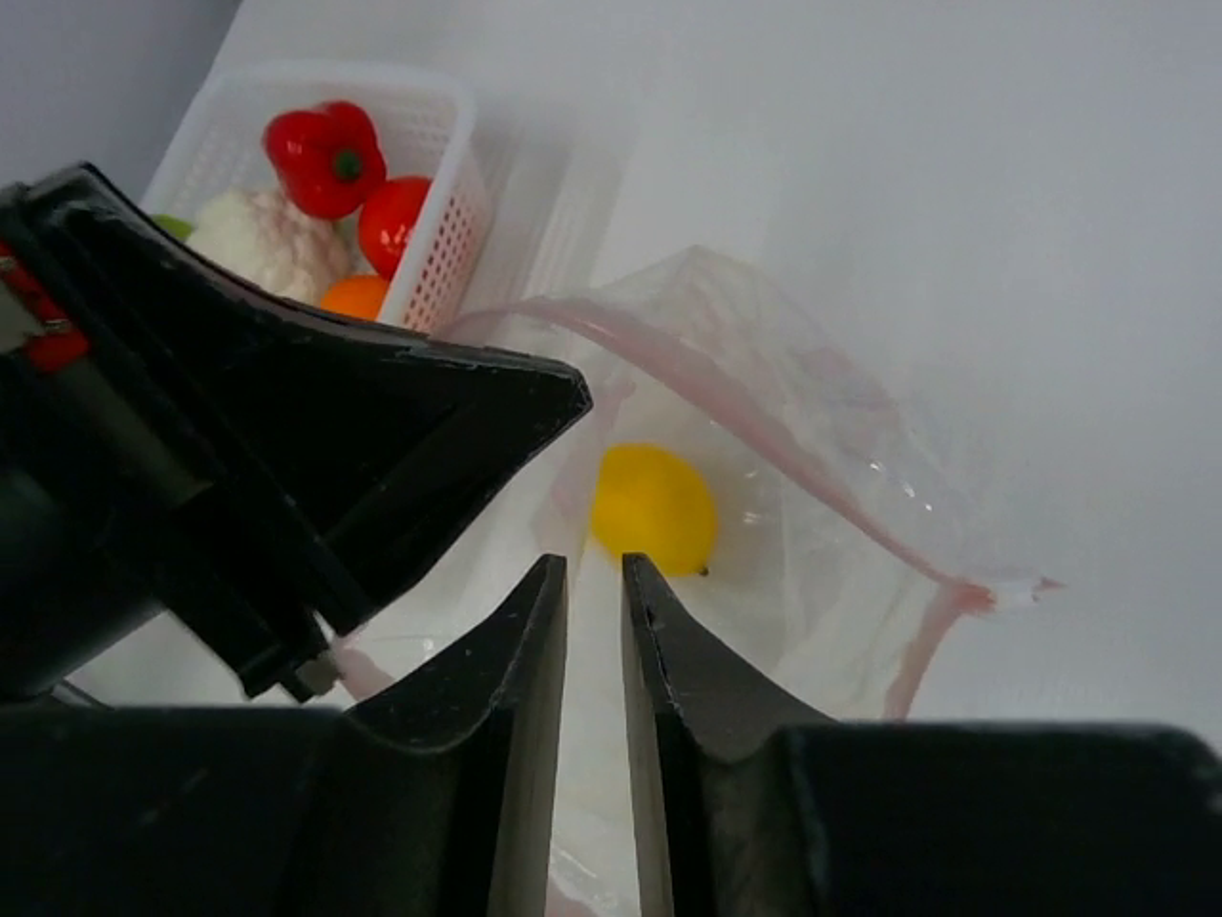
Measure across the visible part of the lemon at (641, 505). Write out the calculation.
Real size ≈ 7.1 cm
Endpoints: (596, 494), (716, 524)
Size in pixels = sqrt((716 - 596)^2 + (524 - 494)^2) = 124 px
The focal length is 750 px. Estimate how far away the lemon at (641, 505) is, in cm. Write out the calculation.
Distance from the camera = focal length * real size / size in pixels = 750 * 7.1 / 124 = 42.9 cm
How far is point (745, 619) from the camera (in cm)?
42.8
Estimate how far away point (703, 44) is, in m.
0.541
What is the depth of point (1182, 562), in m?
0.362
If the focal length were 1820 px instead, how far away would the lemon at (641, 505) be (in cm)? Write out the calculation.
Distance from the camera = focal length * real size / size in pixels = 1820 * 7.1 / 124 = 104.2 cm
